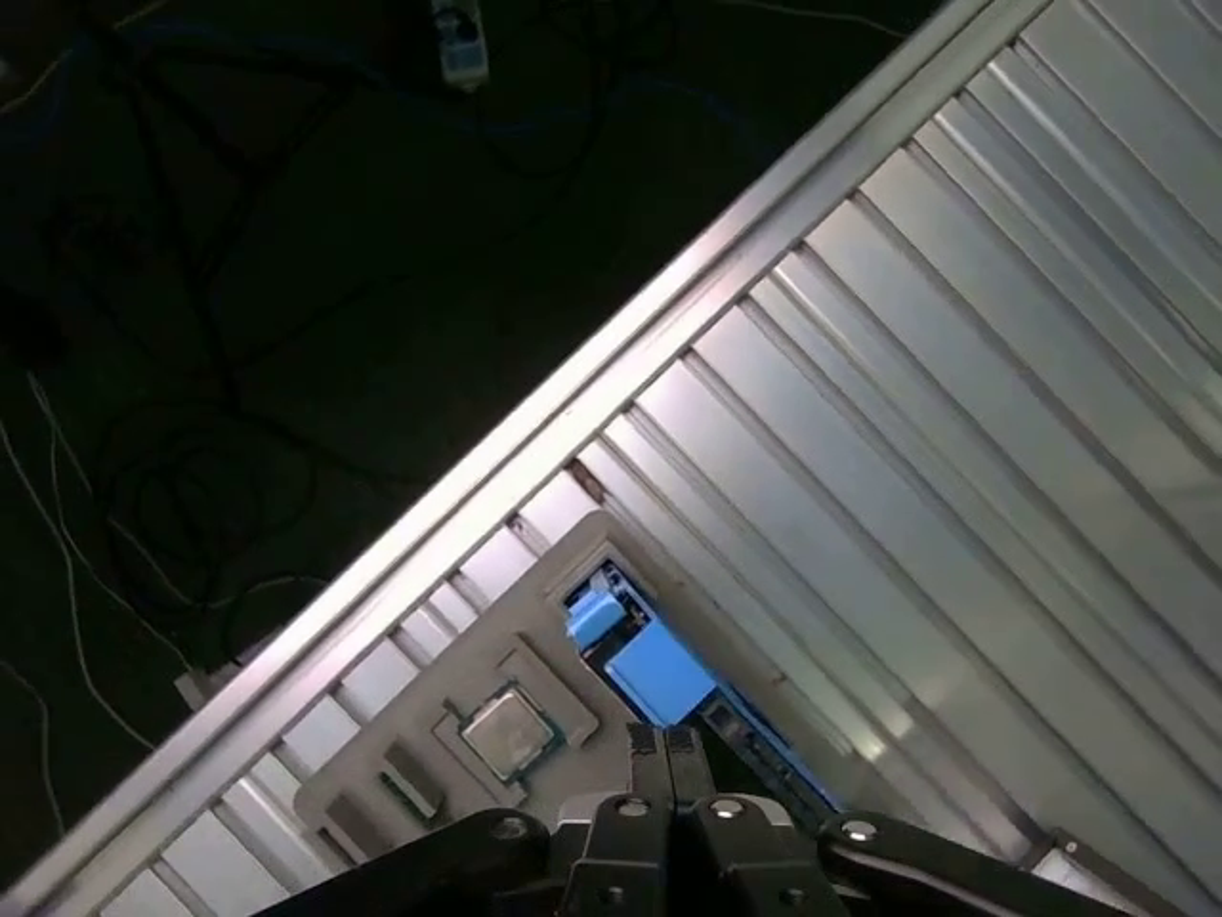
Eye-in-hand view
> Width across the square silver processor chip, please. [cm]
The estimated width of the square silver processor chip is 3.4 cm.
